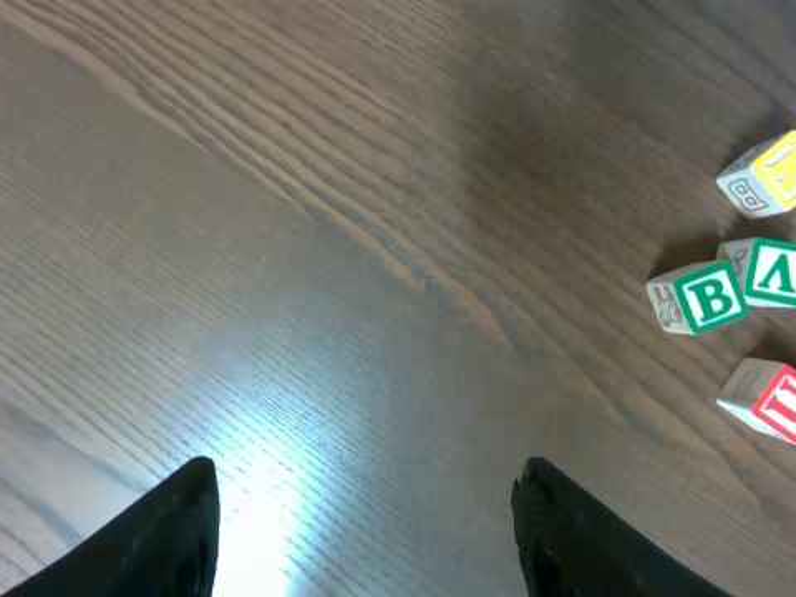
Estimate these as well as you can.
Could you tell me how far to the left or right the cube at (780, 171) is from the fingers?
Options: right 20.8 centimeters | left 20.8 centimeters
right 20.8 centimeters
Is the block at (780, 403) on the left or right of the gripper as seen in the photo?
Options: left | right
right
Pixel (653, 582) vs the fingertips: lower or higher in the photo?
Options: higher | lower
lower
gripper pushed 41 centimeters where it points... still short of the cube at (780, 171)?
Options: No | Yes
No
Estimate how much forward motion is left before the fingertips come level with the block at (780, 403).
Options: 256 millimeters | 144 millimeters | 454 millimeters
144 millimeters
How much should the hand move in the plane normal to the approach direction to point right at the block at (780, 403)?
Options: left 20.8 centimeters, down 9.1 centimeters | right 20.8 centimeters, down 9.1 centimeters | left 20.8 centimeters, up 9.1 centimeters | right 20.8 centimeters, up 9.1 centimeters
right 20.8 centimeters, down 9.1 centimeters
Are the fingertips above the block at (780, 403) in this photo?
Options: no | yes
no
